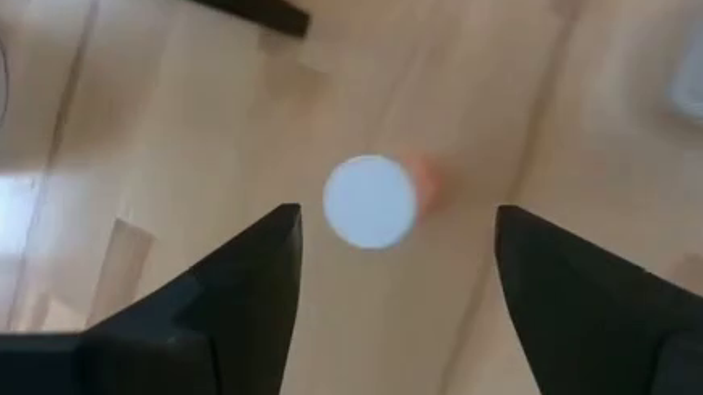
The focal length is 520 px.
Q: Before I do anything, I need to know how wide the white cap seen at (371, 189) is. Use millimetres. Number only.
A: 26
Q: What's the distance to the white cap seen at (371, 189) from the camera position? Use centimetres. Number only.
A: 14.5
